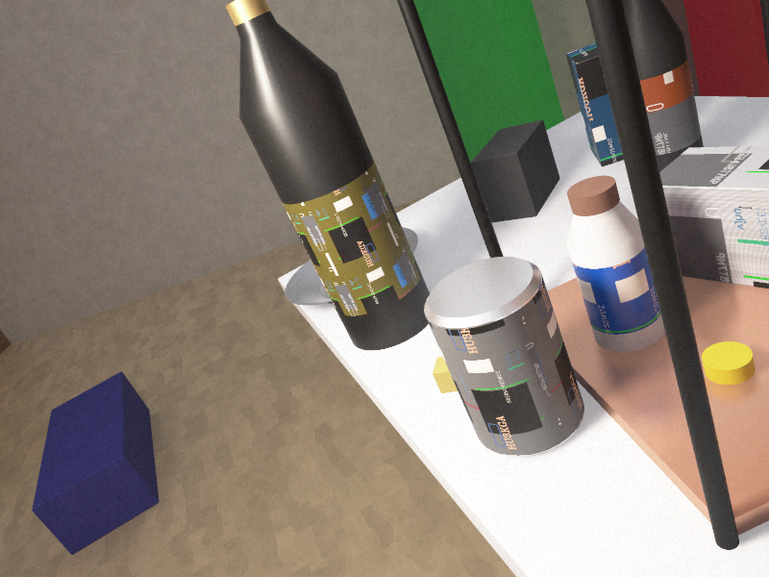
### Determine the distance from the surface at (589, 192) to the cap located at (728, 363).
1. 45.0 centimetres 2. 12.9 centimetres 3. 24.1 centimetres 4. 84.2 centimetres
2

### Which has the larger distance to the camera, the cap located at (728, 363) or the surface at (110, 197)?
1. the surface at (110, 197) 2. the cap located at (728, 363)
1

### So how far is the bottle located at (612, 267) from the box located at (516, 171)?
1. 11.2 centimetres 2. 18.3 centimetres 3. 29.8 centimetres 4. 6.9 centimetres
3

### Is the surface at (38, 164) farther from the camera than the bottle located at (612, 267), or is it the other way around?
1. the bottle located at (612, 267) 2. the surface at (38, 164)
2

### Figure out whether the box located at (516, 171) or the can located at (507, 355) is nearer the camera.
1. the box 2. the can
2

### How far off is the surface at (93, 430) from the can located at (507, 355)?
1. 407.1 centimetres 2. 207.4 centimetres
2

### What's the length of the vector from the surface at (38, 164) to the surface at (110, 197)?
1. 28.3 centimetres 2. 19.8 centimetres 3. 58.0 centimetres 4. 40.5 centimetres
4

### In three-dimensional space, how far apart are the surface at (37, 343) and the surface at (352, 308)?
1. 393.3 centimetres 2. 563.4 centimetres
1

